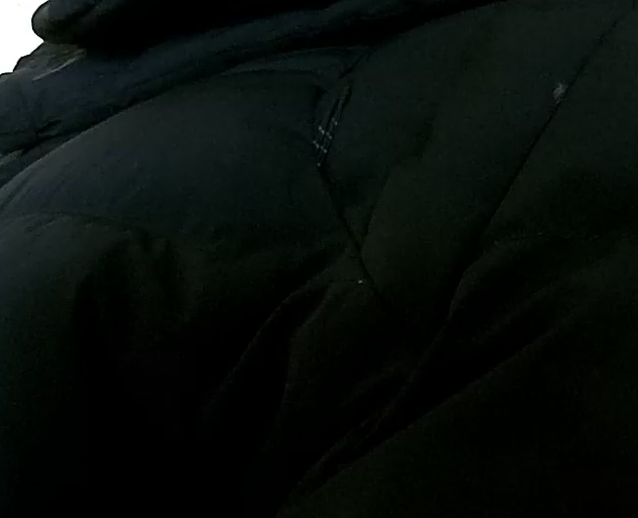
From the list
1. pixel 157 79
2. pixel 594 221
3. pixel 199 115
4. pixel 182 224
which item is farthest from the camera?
pixel 157 79

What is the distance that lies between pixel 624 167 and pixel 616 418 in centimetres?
4.9

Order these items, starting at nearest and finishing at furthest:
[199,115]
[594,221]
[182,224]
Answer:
[594,221] < [182,224] < [199,115]

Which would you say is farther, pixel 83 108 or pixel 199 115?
pixel 83 108

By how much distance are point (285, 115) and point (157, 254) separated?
0.205 ft

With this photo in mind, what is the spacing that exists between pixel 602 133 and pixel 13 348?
0.128 m

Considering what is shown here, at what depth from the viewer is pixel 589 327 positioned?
8.1 centimetres

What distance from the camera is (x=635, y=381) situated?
76mm

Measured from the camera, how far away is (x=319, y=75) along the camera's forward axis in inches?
7.96

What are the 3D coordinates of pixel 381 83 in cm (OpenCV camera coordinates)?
(1.6, -5.2, 17.2)

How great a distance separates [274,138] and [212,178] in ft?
0.072

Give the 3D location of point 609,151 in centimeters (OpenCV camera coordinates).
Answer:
(5.2, -2.2, 10.2)

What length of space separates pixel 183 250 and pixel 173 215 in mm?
14

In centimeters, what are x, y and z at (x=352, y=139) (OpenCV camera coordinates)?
(0.7, -3.0, 15.2)

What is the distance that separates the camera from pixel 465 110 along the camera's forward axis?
136 millimetres

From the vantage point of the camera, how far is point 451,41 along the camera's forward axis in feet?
0.569

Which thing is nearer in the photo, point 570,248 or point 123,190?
point 570,248

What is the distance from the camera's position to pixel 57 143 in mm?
267

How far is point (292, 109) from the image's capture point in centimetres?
17.9

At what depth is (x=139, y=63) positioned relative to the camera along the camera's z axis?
241mm

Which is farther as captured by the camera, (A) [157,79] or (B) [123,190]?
(A) [157,79]

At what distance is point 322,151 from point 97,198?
6.4cm

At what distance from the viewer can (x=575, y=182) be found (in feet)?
0.321
